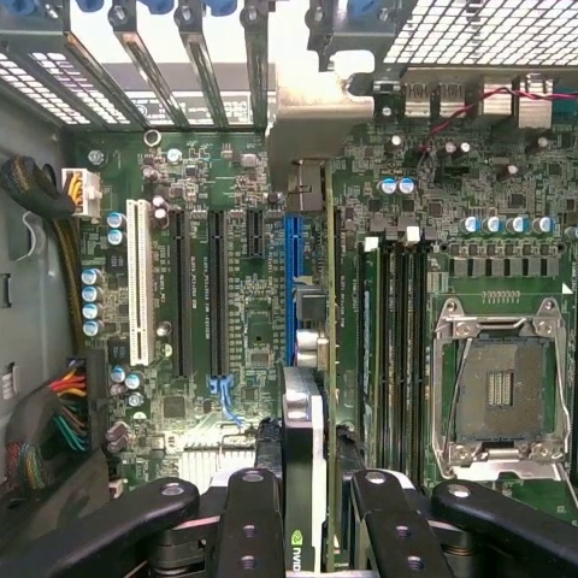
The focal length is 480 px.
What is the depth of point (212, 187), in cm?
25.6
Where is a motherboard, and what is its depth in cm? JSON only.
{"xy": [224, 302], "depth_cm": 25.1}
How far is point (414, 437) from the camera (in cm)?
26.5
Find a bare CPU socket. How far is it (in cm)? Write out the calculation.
Position in the image: (496, 385)
Edges: (500, 316), (500, 476)
Span in the image = 476 - 316 = 160 px
True span ≈ 8.8 cm
Distance from the camera = focal length * true span / span in the image = 480 * 8.8 / 160 = 26.4 cm
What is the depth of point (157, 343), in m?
0.258
